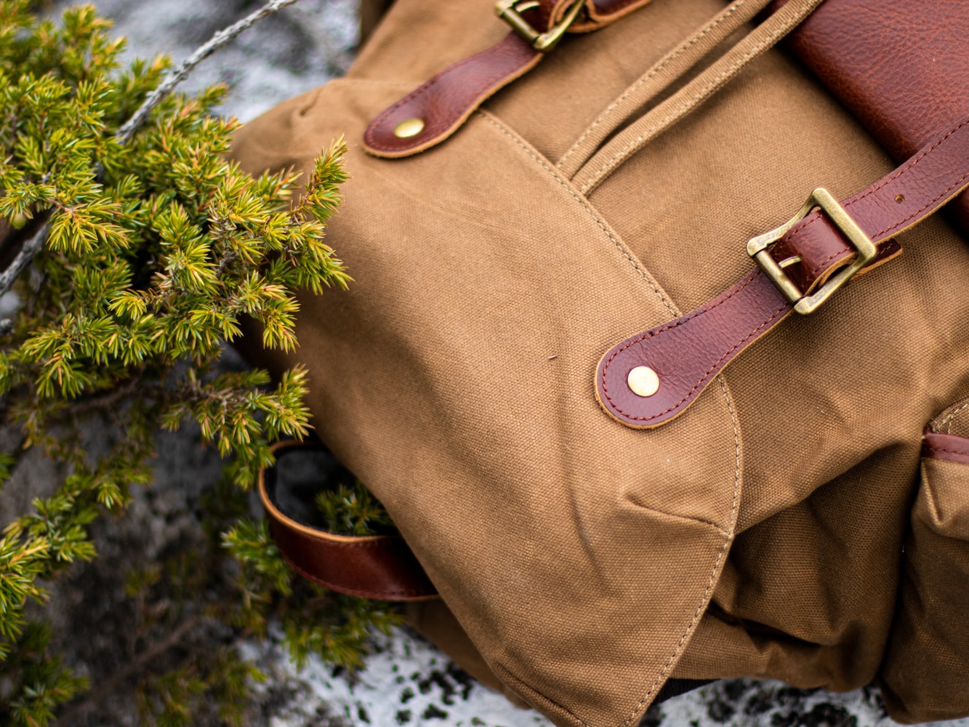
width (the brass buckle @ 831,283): 0.037 m.
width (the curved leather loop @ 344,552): 0.025 m.
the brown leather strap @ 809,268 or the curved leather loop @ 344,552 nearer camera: The brown leather strap.
